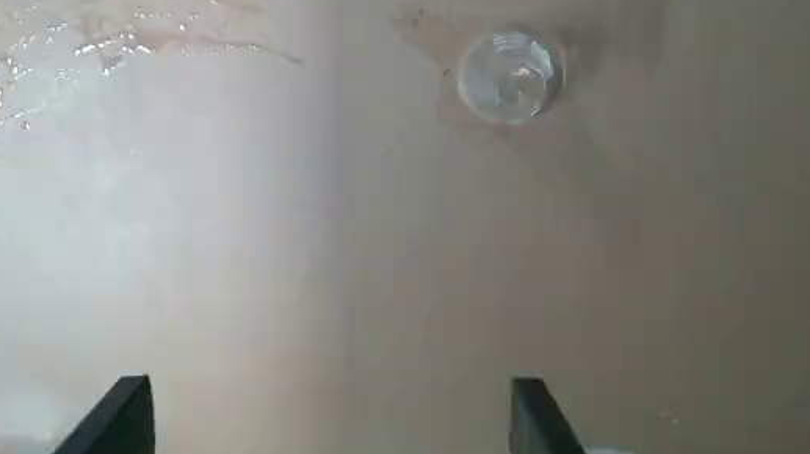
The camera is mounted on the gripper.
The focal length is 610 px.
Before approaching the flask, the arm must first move 13.7 cm to the right and 9.4 cm up.
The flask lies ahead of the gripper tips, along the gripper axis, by 41.4 cm.
